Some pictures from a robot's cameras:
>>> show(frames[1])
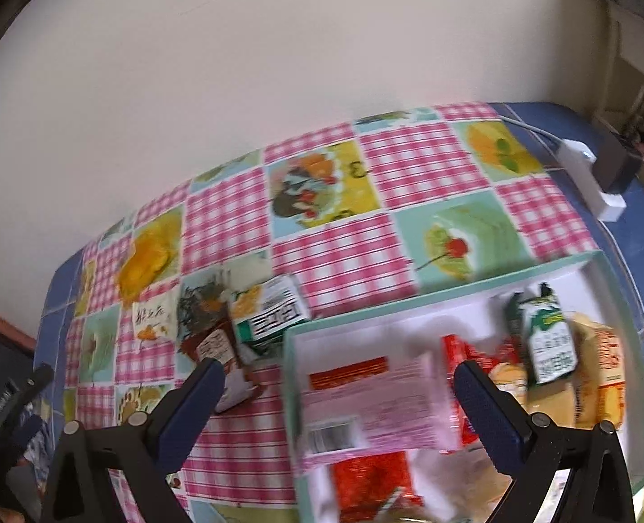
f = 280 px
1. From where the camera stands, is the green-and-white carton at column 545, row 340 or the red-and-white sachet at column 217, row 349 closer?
green-and-white carton
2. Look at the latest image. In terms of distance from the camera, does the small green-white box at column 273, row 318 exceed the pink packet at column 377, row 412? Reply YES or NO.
YES.
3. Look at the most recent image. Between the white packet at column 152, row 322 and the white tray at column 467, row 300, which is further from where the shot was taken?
white packet
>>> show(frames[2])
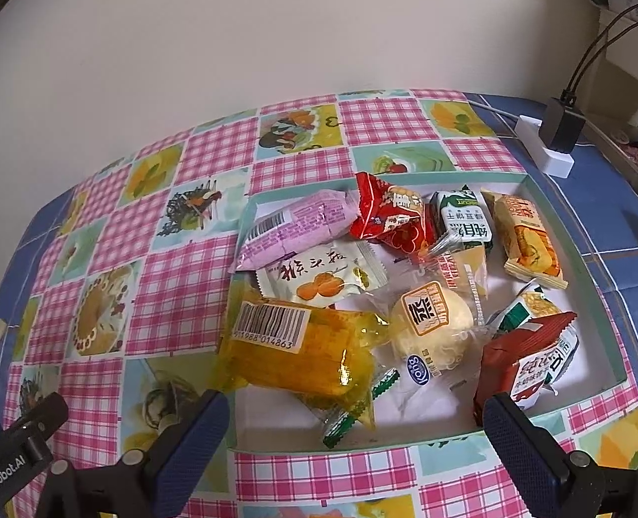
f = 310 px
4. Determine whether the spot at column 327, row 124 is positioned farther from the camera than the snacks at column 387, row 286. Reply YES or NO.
YES.
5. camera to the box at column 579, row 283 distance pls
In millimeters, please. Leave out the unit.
195
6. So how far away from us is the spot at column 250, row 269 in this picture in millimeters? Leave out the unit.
232
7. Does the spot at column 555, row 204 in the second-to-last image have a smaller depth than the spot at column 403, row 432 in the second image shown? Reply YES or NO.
NO.
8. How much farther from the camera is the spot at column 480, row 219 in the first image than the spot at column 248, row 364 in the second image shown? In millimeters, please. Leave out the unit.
77
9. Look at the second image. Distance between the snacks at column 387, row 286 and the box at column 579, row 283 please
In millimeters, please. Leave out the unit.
179
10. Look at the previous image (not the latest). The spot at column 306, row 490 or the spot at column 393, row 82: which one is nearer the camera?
spot at column 306, row 490
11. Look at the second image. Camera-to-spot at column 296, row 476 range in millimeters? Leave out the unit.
166
